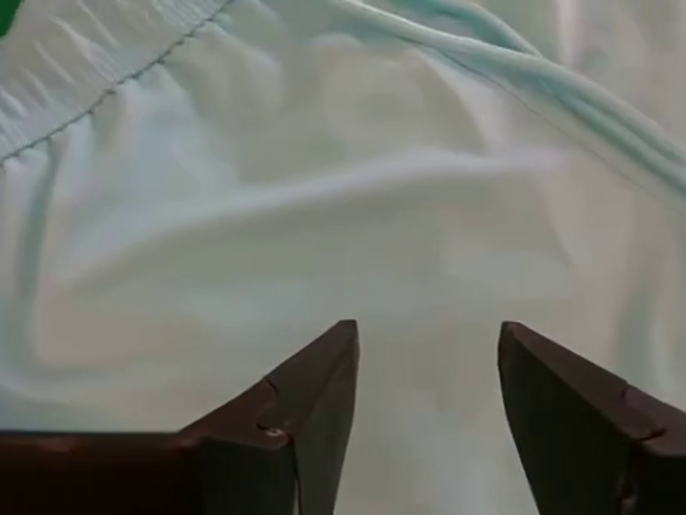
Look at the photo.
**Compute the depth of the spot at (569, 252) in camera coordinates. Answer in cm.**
about 18.7cm

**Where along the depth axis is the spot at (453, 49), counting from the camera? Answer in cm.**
about 19.9cm

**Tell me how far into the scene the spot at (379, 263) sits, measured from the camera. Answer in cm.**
about 18.2cm

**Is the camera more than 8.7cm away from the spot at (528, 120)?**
yes

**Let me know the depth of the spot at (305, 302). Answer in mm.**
about 179mm

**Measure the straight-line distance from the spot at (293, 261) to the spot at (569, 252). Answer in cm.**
about 11.4cm

